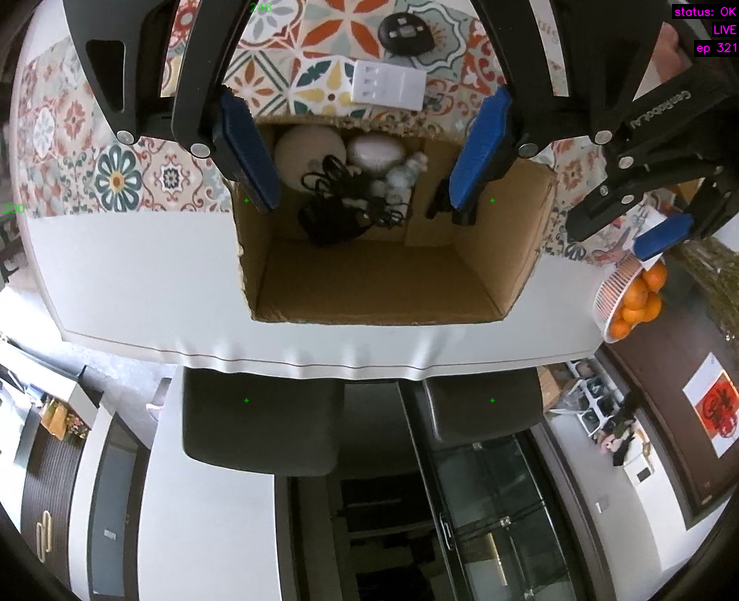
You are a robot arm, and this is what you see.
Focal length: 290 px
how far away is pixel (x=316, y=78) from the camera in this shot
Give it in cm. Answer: 23.9 centimetres
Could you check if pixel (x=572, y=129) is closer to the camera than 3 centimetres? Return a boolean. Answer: false
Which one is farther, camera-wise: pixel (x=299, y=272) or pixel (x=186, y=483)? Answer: pixel (x=186, y=483)
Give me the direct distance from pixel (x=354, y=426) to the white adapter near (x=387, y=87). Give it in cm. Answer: 216.7 centimetres
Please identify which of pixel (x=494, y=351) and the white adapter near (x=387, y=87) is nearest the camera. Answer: the white adapter near (x=387, y=87)
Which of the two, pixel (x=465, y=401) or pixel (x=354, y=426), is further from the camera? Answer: pixel (x=354, y=426)
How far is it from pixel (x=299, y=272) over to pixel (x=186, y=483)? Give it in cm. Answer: 123.6 centimetres
